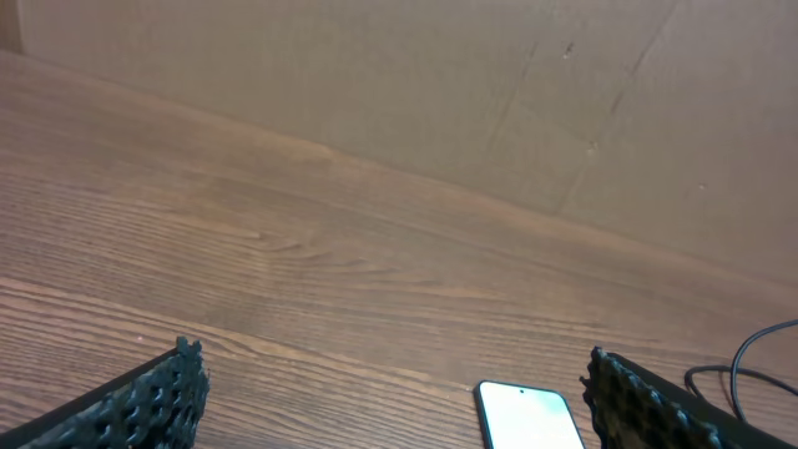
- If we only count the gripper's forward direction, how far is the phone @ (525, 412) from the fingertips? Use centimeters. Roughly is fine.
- 14 centimeters
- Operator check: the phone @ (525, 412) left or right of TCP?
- Right
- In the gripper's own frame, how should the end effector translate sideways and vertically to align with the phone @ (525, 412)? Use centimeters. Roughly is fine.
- Right 9 centimeters; down 18 centimeters
